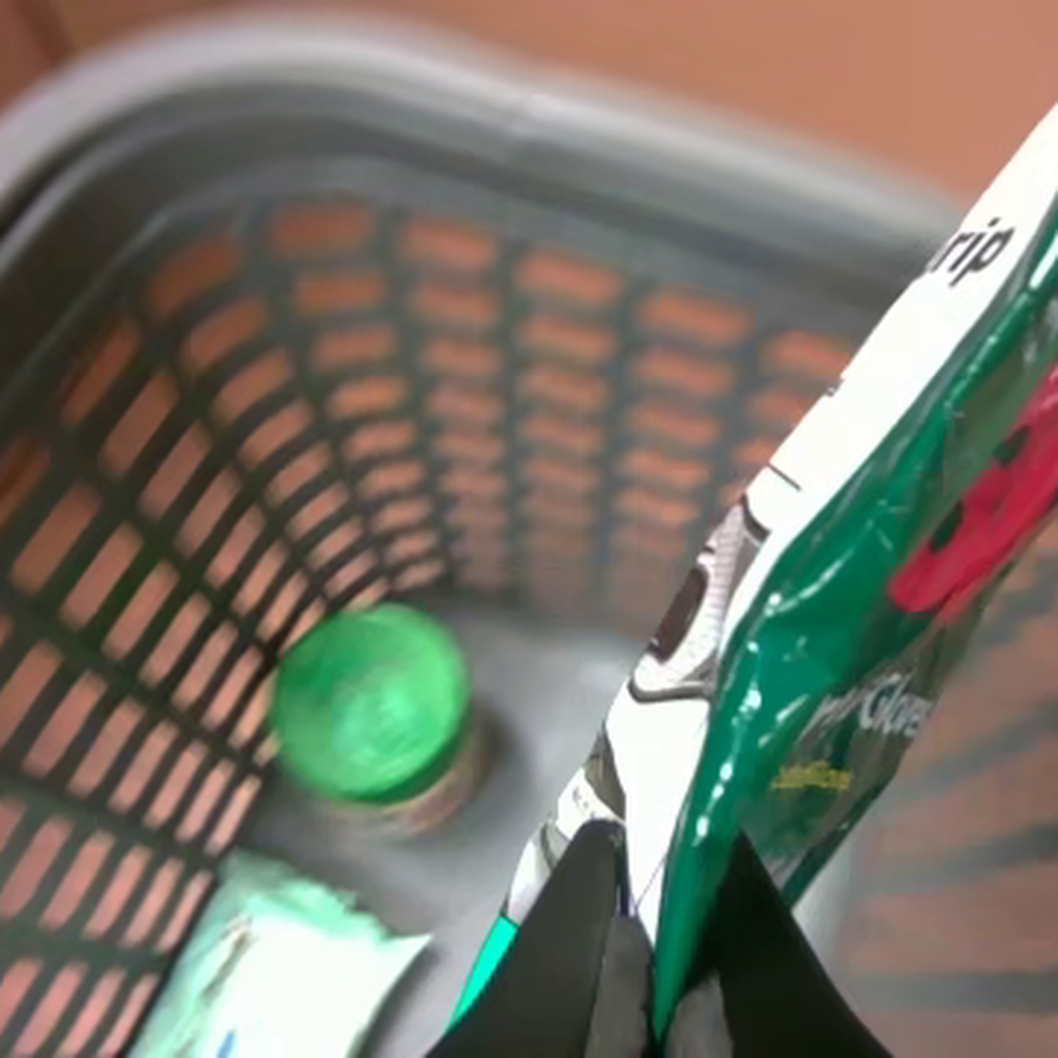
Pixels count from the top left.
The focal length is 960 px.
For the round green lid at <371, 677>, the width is 6.5 centimetres.
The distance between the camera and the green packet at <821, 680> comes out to 9.2 centimetres.
